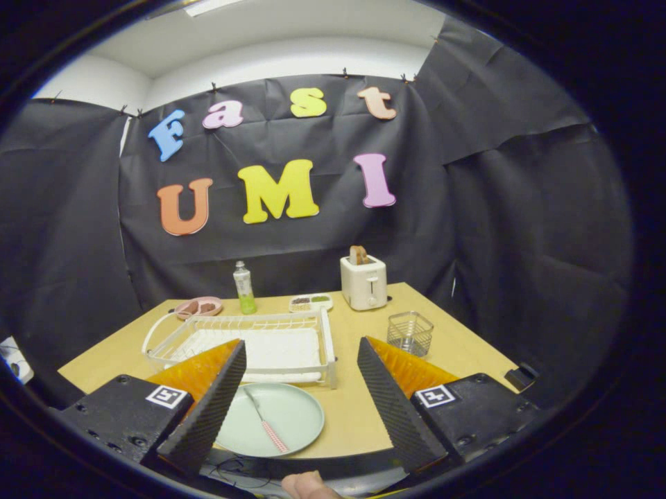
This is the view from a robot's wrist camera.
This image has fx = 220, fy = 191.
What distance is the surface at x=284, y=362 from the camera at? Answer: 42.9 cm
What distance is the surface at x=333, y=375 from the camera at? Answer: 33.4 cm
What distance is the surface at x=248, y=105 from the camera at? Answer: 89.0 cm
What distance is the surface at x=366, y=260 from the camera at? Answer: 76.7 cm
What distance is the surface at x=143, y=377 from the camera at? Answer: 27.5 cm
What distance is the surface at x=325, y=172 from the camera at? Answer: 98.7 cm
